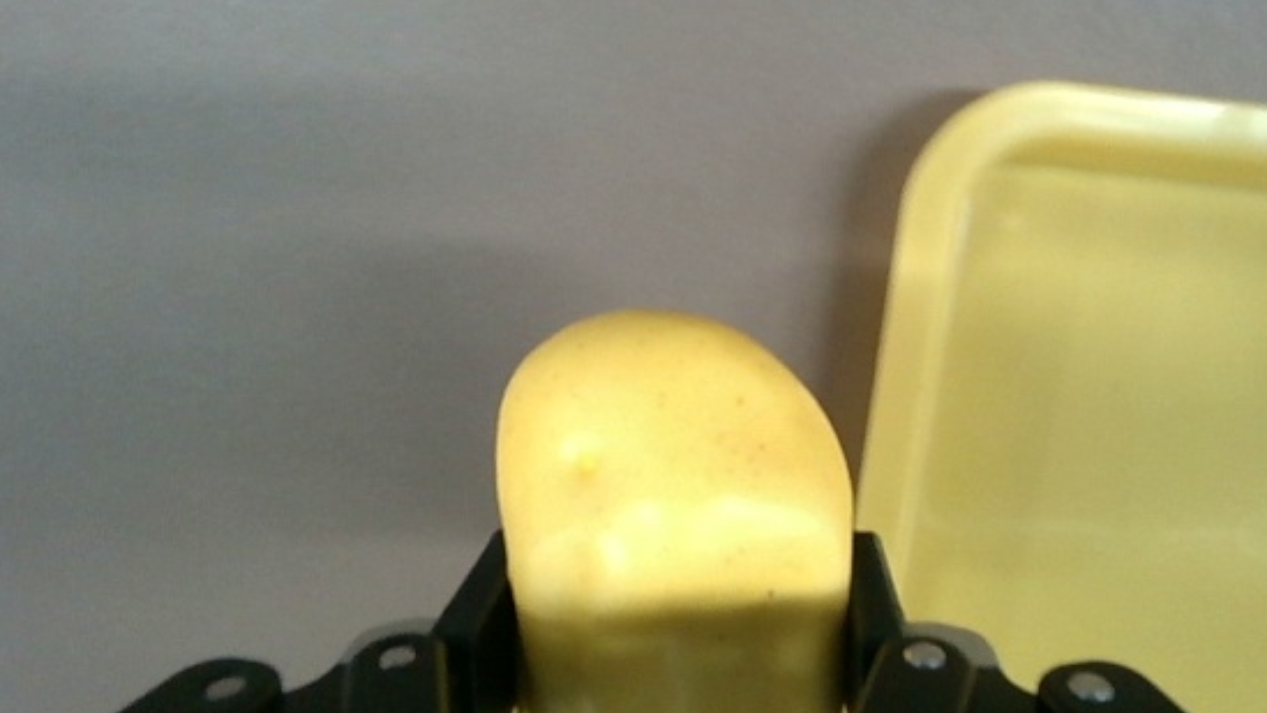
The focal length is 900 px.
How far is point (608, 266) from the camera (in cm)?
27.0
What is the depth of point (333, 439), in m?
0.286
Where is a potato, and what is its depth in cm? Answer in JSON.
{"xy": [672, 580], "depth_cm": 11.9}
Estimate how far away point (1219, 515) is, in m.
0.284
